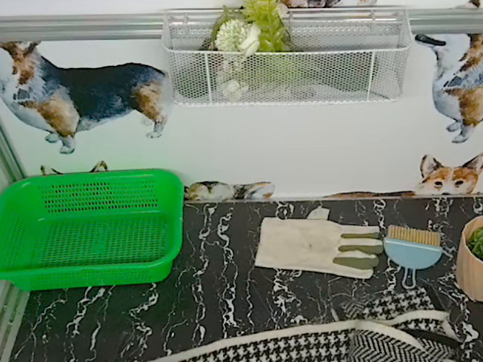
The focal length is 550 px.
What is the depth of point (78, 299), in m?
1.078
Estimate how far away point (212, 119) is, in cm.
112.3
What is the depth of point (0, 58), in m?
1.003
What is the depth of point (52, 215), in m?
1.208
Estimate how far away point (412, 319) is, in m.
0.991
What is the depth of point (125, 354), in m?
1.005
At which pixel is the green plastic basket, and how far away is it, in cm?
(41, 230), 118.5 cm
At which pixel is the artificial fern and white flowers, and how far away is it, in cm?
(255, 29), 83.3 cm
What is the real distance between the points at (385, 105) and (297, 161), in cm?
31.3
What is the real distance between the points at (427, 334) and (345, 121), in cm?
45.6
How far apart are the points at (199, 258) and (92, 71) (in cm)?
41.3
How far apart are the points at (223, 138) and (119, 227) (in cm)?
29.6
